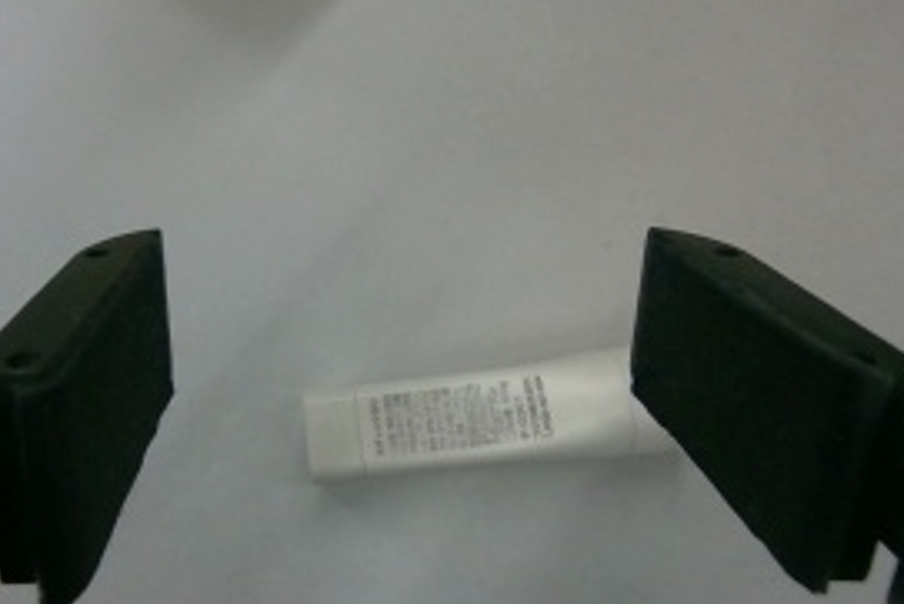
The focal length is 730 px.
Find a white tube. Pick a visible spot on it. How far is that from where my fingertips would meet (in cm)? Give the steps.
Where the fingertips would meet: pixel (409, 272), depth ~ 11.4 cm
White tube: pixel (475, 418), depth ~ 16.4 cm
Forward = object depth - fingertip depth = 16.4 - 11.4 = 5.0 cm
Right of the fingertips ~ 1.9 cm
Down from the fingertips ~ 3.7 cm
Distance = sqrt(forward**2 + right**2 + down**2) = sqrt(5.0**2 + 1.9**2 + 3.7**2) = 6.5 cm
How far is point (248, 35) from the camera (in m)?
0.229
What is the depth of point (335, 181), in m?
0.211
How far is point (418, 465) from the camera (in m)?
0.162
